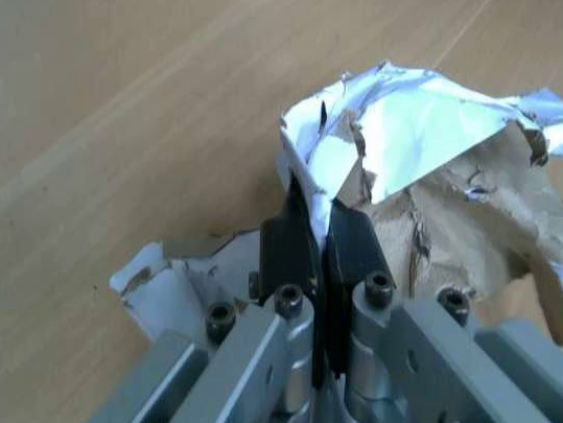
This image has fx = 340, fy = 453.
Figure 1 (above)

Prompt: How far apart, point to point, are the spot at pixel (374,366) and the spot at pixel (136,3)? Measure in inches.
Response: 11.1 inches

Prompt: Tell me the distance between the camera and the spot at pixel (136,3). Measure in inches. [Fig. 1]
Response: 10.7 inches

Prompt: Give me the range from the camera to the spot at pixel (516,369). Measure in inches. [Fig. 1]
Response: 2.9 inches

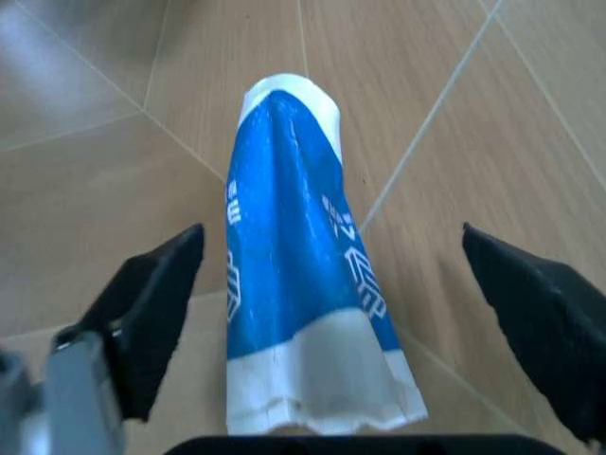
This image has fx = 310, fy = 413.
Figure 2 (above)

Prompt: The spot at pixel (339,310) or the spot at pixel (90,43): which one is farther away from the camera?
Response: The spot at pixel (90,43)

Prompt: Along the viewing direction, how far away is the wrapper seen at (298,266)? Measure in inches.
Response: 4.5 inches

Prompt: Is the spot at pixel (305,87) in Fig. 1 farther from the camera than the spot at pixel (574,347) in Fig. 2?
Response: Yes

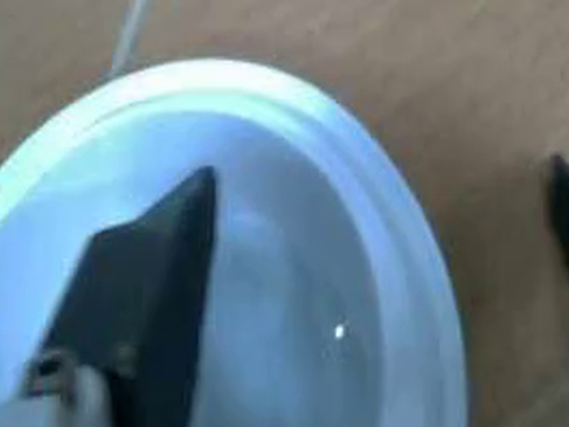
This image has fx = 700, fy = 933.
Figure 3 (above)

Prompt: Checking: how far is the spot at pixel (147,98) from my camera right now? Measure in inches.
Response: 5.5 inches

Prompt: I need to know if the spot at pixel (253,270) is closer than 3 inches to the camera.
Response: No

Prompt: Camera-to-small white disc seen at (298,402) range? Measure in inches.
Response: 5.4 inches

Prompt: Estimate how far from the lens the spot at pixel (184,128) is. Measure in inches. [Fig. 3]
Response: 5.5 inches

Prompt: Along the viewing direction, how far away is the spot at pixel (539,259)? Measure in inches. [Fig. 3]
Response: 5.1 inches

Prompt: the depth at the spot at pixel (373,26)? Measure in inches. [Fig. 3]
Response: 5.8 inches

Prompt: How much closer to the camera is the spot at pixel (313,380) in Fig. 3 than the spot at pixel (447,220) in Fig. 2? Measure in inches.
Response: 1.4 inches

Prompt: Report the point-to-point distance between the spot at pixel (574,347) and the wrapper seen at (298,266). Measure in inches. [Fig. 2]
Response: 3.1 inches

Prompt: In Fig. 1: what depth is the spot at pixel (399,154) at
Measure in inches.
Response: 5.2 inches

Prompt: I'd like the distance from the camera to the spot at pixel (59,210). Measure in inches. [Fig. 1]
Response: 8.2 inches

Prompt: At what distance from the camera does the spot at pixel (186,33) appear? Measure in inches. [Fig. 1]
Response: 10.5 inches

